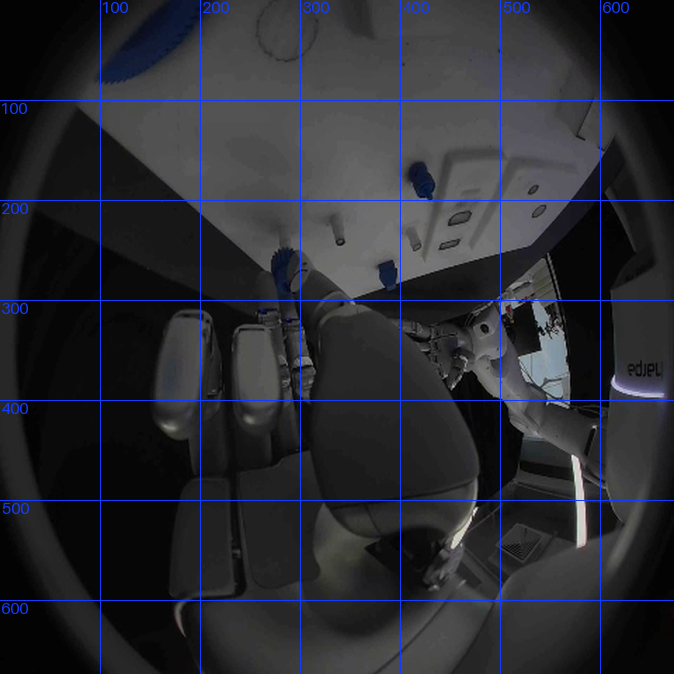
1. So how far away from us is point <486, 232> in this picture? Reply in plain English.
Looking through the camera, point <486, 232> is about 6.4 inches away.
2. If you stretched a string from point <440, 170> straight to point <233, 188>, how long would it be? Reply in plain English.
The real-world distance between point <440, 170> and point <233, 188> is approximately 5.4 inches.
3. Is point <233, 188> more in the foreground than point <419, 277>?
Yes.
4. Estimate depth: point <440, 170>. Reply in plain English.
Seen from the camera, point <440, 170> lies at a depth of 4.0 inches.
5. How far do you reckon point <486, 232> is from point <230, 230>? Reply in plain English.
The actual distance between point <486, 232> and point <230, 230> is close to 10.1 inches.
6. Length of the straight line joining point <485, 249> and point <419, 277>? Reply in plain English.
Measured in 3D, the distance from point <485, 249> to point <419, 277> is 4.2 inches.
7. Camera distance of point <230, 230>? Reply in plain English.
Point <230, 230> has a depth from the camera of 4.6 inches.
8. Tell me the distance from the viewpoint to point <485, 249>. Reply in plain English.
The camera sees point <485, 249> at a depth of 7.9 inches.
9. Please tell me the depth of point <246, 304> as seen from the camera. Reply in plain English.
The camera is separated from point <246, 304> by 9.3 inches.
